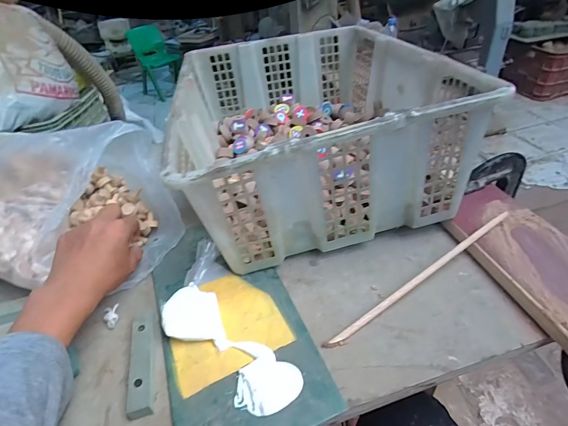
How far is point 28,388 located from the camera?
0.26 meters

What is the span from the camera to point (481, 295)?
0.38 metres

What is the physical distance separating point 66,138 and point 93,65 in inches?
47.22

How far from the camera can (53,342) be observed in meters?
0.29

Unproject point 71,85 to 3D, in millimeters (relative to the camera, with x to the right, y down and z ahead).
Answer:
(-687, -412, 1115)

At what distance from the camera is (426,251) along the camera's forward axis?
0.43 metres

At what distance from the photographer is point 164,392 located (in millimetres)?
331

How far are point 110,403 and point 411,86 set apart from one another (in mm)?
537

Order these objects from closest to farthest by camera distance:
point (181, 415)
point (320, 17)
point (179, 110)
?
1. point (181, 415)
2. point (179, 110)
3. point (320, 17)

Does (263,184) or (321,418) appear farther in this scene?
(263,184)

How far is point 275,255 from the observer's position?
1.361 ft

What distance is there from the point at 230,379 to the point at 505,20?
1.87m

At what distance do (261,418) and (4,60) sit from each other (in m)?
1.15

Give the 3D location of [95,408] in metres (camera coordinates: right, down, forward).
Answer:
(-0.178, 0.185, 0.326)

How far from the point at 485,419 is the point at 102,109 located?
5.853 ft

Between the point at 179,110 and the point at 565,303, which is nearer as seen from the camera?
the point at 565,303

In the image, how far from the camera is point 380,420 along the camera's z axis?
398 millimetres

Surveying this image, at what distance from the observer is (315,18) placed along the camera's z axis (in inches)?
71.17

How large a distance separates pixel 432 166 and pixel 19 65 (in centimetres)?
113.1

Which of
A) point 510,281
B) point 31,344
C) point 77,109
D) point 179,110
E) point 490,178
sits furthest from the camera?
point 77,109

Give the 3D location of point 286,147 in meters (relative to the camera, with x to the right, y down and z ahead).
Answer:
(0.002, -0.060, 0.313)

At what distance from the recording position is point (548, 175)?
5.455 feet

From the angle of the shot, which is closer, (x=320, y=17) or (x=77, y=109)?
(x=77, y=109)
